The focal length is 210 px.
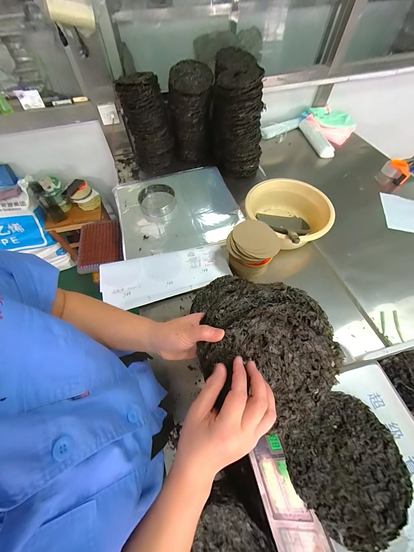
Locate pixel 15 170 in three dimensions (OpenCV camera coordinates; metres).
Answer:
(-1.315, -0.723, 1.409)

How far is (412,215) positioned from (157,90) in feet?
4.525

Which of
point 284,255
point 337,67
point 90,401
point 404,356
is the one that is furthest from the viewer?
point 337,67

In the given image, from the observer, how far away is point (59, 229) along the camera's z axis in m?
1.398

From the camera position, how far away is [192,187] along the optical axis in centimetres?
115.5

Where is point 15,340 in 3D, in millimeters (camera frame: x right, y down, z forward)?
(-189, 63, 205)

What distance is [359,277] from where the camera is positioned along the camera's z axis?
2.894 feet

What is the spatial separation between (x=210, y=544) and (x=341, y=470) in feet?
1.060

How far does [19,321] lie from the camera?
209mm

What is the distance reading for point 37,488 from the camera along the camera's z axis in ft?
0.559

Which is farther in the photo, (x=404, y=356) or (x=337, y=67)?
(x=337, y=67)

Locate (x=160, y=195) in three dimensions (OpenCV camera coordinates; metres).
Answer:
(-0.246, -0.420, 1.088)

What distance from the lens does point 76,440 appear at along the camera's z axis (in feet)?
0.676

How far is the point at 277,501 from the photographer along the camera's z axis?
0.399 m

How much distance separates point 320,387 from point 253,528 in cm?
38.6

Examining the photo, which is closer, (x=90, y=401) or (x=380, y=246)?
(x=90, y=401)

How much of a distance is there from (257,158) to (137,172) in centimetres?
69.8

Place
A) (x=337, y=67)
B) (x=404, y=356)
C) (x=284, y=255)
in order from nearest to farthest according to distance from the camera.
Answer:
(x=404, y=356) → (x=284, y=255) → (x=337, y=67)

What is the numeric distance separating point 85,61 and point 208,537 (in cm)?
181.4

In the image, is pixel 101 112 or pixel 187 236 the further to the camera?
pixel 101 112

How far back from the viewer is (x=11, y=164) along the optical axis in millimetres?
1347

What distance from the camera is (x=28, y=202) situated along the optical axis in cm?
129.4

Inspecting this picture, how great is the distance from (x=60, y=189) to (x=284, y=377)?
5.537ft
